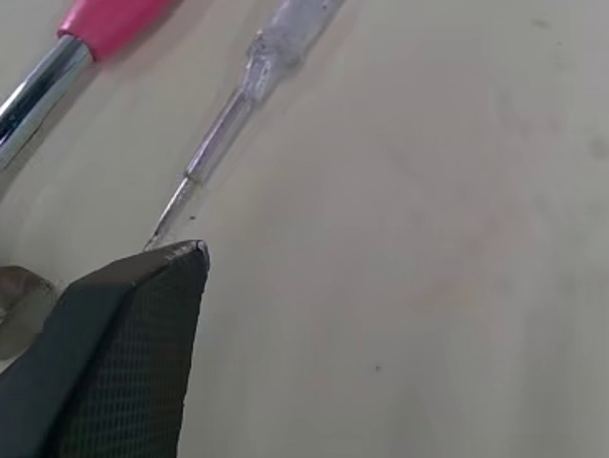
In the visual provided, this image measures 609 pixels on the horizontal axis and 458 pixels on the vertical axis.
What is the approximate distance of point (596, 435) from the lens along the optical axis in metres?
0.146

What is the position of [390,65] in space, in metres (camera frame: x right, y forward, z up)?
(0.024, 0.185, 0.047)

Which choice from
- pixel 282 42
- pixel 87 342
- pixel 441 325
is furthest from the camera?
pixel 282 42

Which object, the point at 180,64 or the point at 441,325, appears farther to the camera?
the point at 180,64

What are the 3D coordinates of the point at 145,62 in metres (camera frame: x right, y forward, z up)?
(-0.044, 0.184, 0.046)

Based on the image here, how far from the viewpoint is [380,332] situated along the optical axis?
15.6cm

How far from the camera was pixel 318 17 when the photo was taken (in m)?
0.185

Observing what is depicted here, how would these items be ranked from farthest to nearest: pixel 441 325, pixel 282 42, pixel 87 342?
pixel 282 42
pixel 441 325
pixel 87 342

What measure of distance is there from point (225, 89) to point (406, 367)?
0.290 feet

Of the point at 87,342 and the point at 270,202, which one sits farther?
the point at 270,202

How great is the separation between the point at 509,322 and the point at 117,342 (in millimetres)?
112

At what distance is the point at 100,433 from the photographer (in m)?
0.066

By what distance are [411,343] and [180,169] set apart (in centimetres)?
7.3

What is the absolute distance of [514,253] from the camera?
0.164m

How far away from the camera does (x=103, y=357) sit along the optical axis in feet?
0.221

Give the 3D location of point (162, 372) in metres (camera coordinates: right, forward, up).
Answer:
(-0.017, 0.083, -0.017)

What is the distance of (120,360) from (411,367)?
0.095 meters

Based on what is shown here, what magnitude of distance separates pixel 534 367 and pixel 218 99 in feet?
0.350

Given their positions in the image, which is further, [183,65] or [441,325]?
[183,65]

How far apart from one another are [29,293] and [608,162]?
149 mm

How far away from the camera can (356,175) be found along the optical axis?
0.171m

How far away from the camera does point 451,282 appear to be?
16.1 centimetres

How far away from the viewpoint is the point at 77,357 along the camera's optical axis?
0.066m
